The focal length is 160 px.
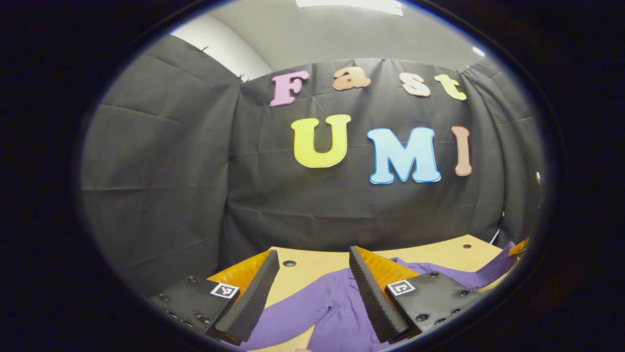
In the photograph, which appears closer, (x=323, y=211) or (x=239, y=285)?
(x=239, y=285)

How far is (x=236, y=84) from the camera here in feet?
3.55

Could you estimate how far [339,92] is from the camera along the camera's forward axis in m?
0.87

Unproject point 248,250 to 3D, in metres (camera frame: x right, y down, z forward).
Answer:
(-0.470, 0.594, 0.971)

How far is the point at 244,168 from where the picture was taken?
1.00 metres

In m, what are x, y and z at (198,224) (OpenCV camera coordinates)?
(-0.722, 0.326, 0.760)

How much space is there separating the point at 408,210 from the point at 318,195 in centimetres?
49.5

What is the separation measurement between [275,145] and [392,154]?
696 millimetres

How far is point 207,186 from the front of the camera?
877 mm

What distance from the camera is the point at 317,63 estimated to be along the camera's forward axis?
3.172ft

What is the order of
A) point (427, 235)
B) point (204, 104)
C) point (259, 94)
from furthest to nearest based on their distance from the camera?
point (259, 94) > point (204, 104) > point (427, 235)

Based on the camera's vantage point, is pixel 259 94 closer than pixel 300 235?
No

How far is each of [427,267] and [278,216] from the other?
2.756 ft

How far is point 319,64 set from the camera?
95.9cm

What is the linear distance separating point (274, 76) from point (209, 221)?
1418mm

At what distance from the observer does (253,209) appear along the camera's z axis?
951 mm

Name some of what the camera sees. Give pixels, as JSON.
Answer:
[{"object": "lifted sleeve", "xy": [493, 268]}, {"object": "garment", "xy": [337, 313]}]

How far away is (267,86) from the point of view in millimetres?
1051
